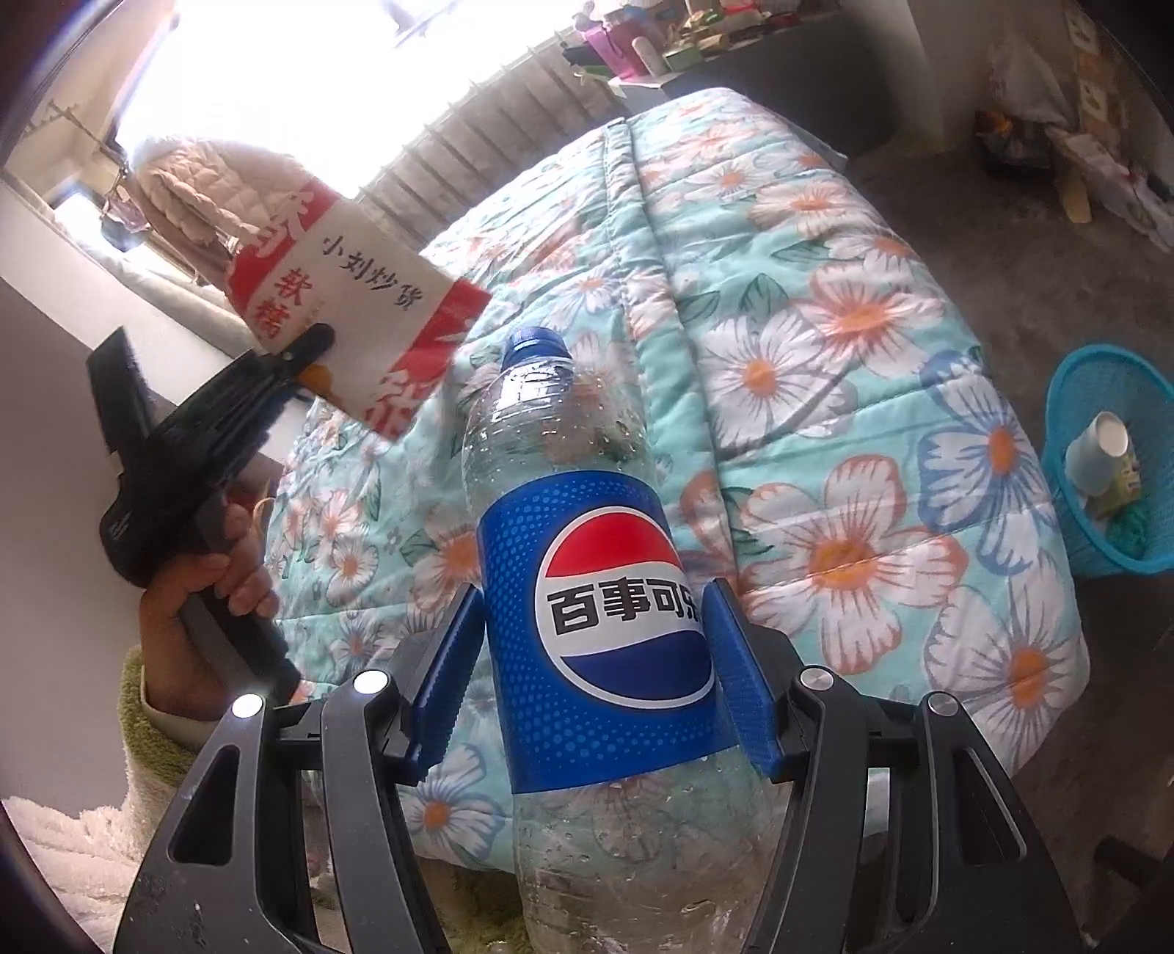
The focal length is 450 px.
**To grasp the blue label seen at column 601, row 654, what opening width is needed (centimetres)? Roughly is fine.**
Probably around 5cm.

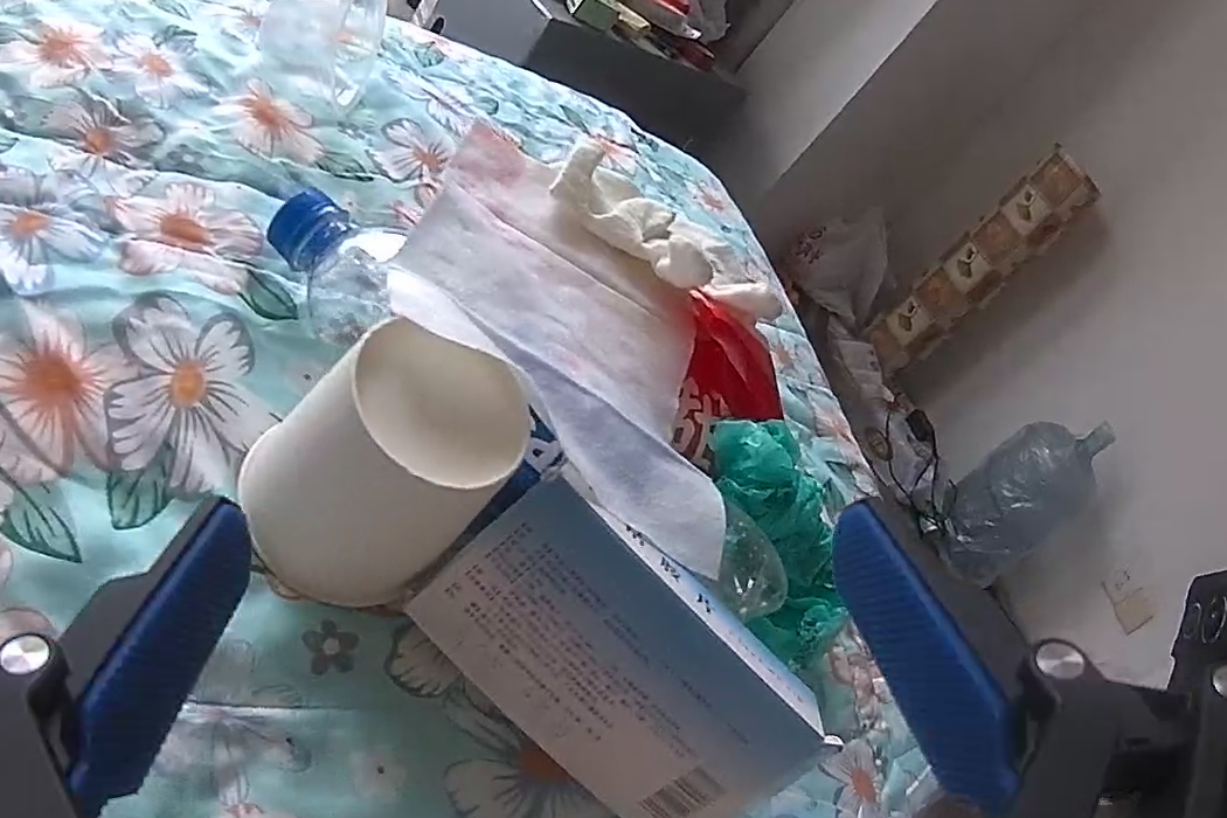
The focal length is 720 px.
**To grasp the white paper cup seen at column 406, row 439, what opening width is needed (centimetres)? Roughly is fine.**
Probably around 6cm.

